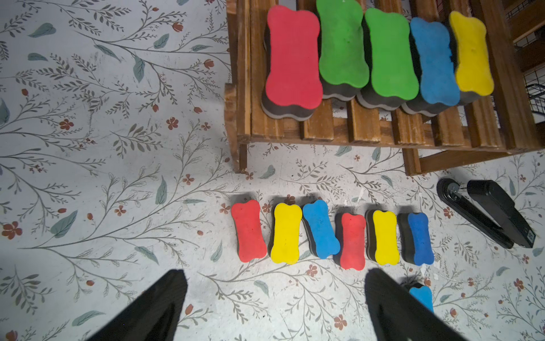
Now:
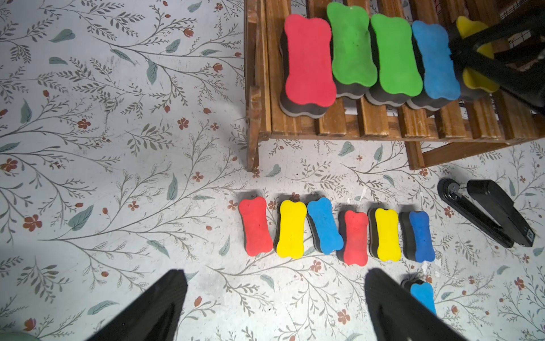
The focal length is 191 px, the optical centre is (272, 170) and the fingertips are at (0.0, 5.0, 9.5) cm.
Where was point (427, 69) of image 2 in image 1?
[425, 71]
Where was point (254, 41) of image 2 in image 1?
[236, 34]
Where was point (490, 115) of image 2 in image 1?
[490, 122]
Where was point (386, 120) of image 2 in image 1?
[378, 125]
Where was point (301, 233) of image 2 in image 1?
[296, 236]
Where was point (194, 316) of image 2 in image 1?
[185, 325]
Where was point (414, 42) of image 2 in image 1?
[411, 41]
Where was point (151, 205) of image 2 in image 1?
[139, 209]
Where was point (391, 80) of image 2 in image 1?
[385, 82]
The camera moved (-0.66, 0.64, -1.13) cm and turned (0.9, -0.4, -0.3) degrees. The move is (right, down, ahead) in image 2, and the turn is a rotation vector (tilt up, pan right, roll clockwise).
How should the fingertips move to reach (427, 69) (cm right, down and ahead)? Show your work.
Match in image 1: (425, 71)
Lens distortion: small
Corrected for the turn = (425, 71) rotated by (-0.9, 0.4, 0.3) degrees = (426, 75)
Parallax in y = 75 - 69 = 6 px, too small to triangulate
Estimated depth ≈ 15.9 cm
Right of the camera ≈ 13.0 cm
Down from the camera ≈ -7.9 cm
From the fingertips = (right, down, depth) - fingertips = (13.0, -7.9, 15.9) - (0.0, 5.0, 9.5) = (13.0, -12.9, 6.4) cm
Between the fingers? no
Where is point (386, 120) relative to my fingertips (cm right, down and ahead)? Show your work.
Match in image 1: (378, 125)
Lens distortion: small
Corrected for the turn = (378, 125) rotated by (-0.9, 0.4, 0.3) degrees = (380, 129)
Parallax in y = 129 - 120 = 9 px, too small to triangulate
Estimated depth ≈ 16.6 cm
Right of the camera ≈ 9.9 cm
Down from the camera ≈ -4.1 cm
From the fingertips = (right, down, depth) - fingertips = (9.9, -4.1, 16.6) - (0.0, 5.0, 9.5) = (9.9, -9.1, 7.1) cm
Between the fingers? no
